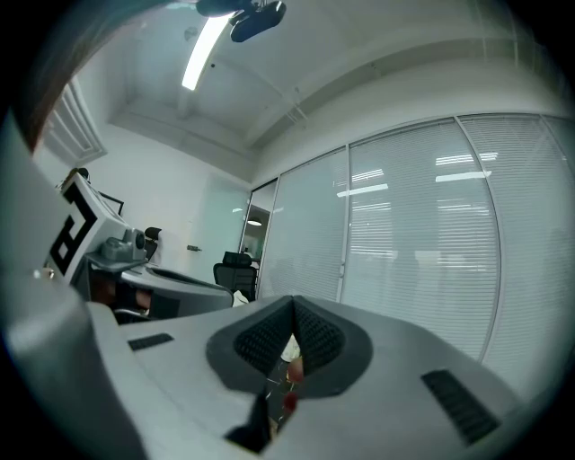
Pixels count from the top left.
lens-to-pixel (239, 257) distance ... 154 cm
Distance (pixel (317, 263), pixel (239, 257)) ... 93 cm
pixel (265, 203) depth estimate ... 255 cm
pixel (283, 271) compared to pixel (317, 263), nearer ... pixel (317, 263)
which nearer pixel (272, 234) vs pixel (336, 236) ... pixel (336, 236)
